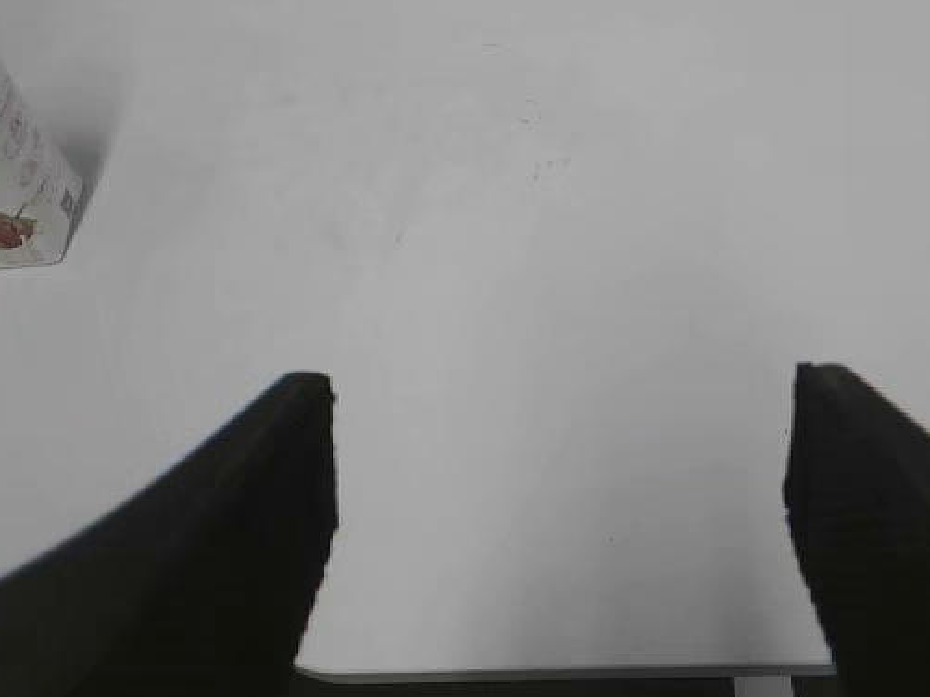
For the fingers to line up with the bottle at (17, 188), the hand should shift 22.4 cm left.
